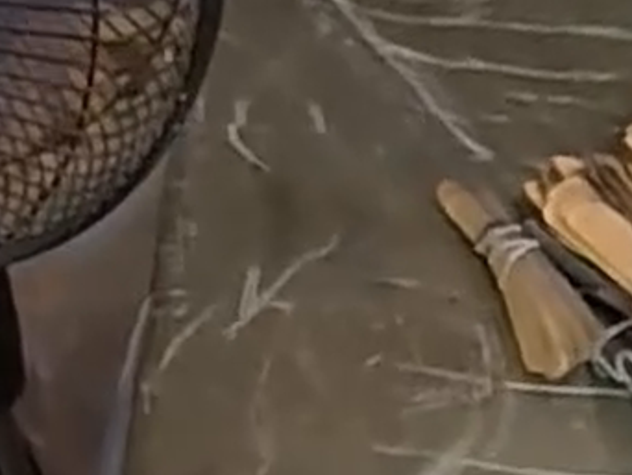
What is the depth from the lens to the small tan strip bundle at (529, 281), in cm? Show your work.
Edges: (454, 180), (560, 381)
Actual span across the line of sight ~ 9.0 cm
Span in pixels = sqrt((560 - 454)**2 + (381 - 180)**2) = 227 px
Focal length ~ 1380 px
Depth = focal length * actual span / span in pixels = 1380 * 9.0 / 227 = 54.7 cm
